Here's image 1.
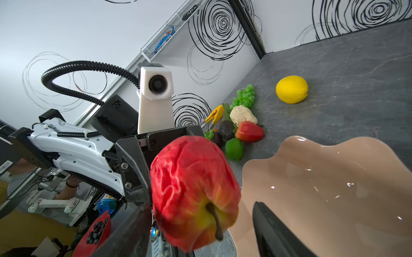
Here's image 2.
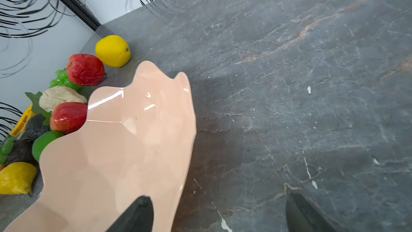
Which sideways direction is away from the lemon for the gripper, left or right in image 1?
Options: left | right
left

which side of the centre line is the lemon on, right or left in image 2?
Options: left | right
left

